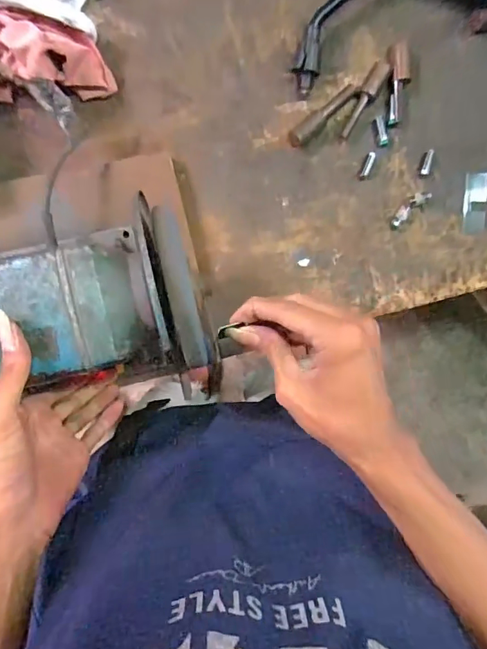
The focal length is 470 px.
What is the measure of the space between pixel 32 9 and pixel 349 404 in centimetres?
42.3

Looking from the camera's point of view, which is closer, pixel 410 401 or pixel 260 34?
pixel 260 34

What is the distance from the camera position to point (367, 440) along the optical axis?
0.289 meters

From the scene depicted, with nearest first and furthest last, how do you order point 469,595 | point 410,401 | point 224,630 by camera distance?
point 224,630, point 469,595, point 410,401

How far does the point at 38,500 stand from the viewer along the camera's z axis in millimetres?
311

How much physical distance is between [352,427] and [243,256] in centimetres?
24.9

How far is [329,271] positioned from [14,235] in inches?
12.27

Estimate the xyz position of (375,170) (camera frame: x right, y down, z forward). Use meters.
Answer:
(0.138, -0.161, 0.495)

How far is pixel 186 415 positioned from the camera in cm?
42.6

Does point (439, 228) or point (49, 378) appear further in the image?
point (439, 228)

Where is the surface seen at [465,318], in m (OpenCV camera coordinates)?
(0.594, -0.017, 1.245)

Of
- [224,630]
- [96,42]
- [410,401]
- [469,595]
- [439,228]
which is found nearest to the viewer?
[224,630]

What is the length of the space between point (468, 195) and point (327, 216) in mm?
161

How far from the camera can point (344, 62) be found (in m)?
0.496

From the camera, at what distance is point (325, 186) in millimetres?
491

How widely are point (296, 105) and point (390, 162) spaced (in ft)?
0.377

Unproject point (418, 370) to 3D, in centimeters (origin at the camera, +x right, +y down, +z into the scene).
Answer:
(47.2, 12.5, 125.3)

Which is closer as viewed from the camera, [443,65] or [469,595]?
[469,595]

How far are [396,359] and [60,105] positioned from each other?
1.035m

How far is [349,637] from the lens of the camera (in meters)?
0.211

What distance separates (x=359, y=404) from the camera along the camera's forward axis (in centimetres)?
28.5

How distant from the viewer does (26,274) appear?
1.021ft

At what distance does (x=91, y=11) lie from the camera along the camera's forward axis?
1.514 feet
